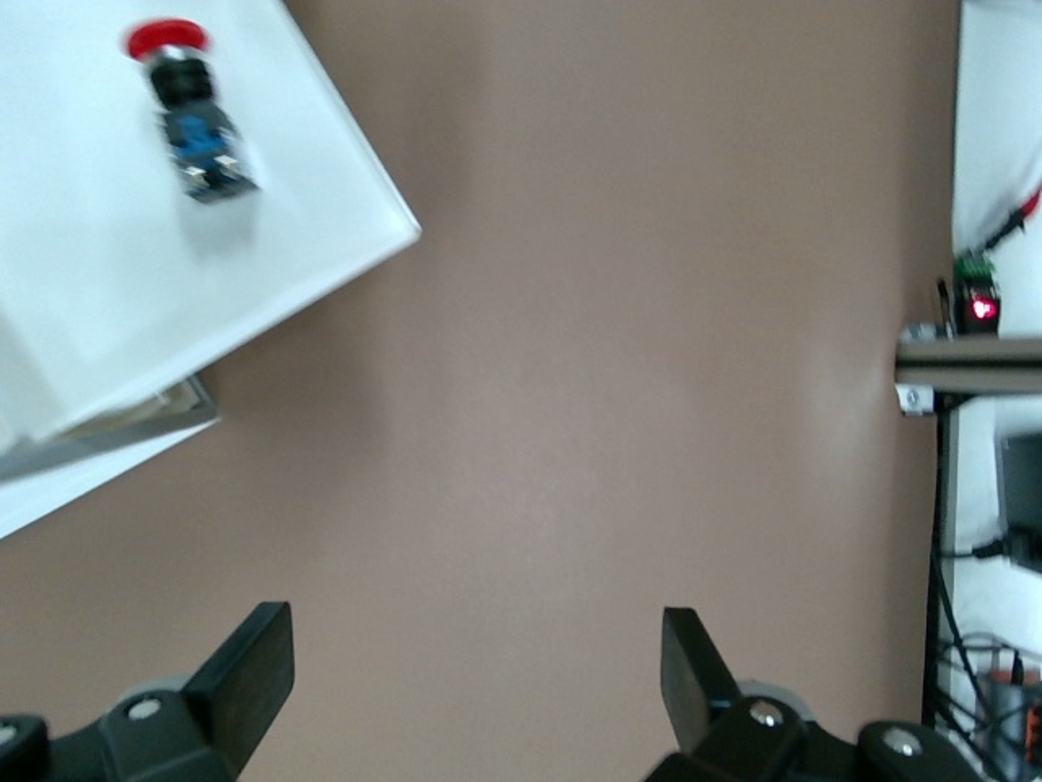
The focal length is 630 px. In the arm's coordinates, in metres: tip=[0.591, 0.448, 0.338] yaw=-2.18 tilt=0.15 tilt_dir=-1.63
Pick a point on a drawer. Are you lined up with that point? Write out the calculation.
Drawer: at (98, 277)
Going straight down, the gripper lands at: (452, 453)
Offset right in the picture ≈ -0.184 m
Offset up in the picture ≈ 0.118 m
Picture right, in the arm's axes = (cos(yaw), sin(yaw)) = (cos(-2.18), sin(-2.18)) = (-0.572, -0.820)
Picture up, in the arm's axes = (-sin(yaw), cos(yaw)) = (0.820, -0.572)
Move = offset right · picture right + offset up · picture up = -0.184 · (-0.572, -0.820) + 0.118 · (0.820, -0.572) = (0.202, 0.083) m
Target = tip + move = (0.591, 0.448) + (0.202, 0.083) = (0.793, 0.531) m
Length of the move = √(0.202² + 0.083²) = 0.218 m
Lined up (within 0.02 m)? 0.218 ≥ 0.02, so no
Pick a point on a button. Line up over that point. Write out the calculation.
Button: at (188, 106)
Going straight down, the gripper lands at: (452, 453)
Offset right in the picture ≈ -0.126 m
Offset up in the picture ≈ 0.194 m
Picture right, in the arm's axes = (cos(yaw), sin(yaw)) = (cos(-2.18), sin(-2.18)) = (-0.572, -0.820)
Picture up, in the arm's axes = (-sin(yaw), cos(yaw)) = (0.820, -0.572)
Move = offset right · picture right + offset up · picture up = -0.126 · (-0.572, -0.820) + 0.194 · (0.820, -0.572) = (0.231, -0.008) m
Target = tip + move = (0.591, 0.448) + (0.231, -0.008) = (0.822, 0.440) m
Length of the move = √(0.231² + (-0.008)²) = 0.231 m
Lined up already (within 0.02 m)? 0.231 ≥ 0.02, so no
